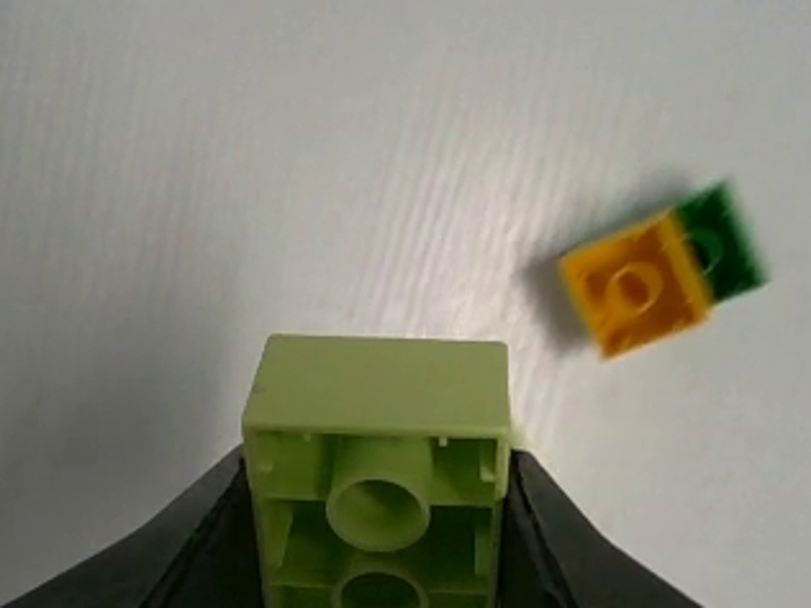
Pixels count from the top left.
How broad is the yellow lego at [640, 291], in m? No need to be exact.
0.04 m
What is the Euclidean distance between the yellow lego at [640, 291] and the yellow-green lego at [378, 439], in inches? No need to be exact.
7 in
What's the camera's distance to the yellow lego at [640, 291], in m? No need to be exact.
0.28 m
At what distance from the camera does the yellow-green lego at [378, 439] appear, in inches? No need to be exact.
5 in
